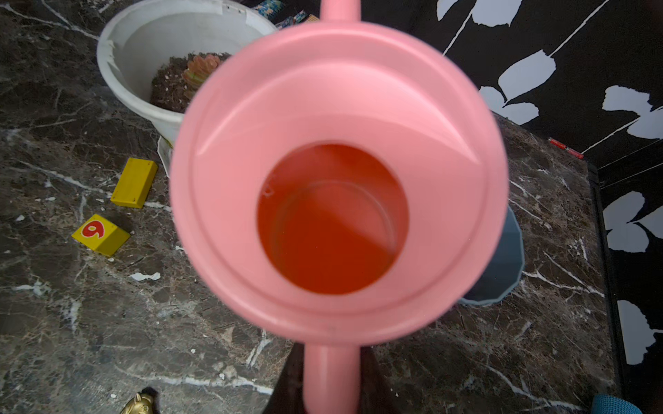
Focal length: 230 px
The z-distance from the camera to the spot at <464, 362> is 11.8in.
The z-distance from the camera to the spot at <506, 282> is 8.8in.
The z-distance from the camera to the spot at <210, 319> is 10.3in.
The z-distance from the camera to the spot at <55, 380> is 8.6in.
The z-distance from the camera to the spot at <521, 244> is 9.0in.
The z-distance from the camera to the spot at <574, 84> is 17.5in.
